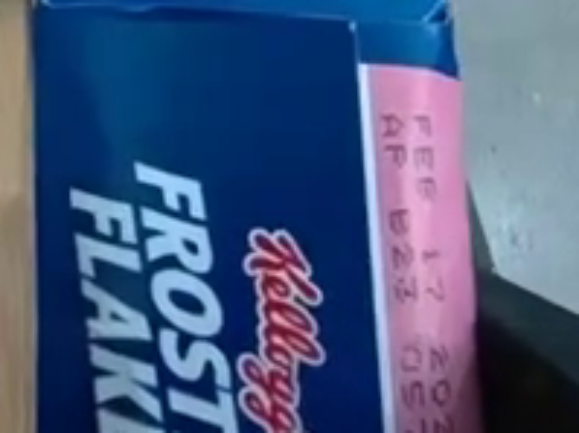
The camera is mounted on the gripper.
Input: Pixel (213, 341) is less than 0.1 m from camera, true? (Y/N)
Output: Y
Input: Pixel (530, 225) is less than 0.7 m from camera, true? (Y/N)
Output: N
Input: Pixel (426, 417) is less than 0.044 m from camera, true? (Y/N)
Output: N
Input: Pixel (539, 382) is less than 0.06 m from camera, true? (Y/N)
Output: N
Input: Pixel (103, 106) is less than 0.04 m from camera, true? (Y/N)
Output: N
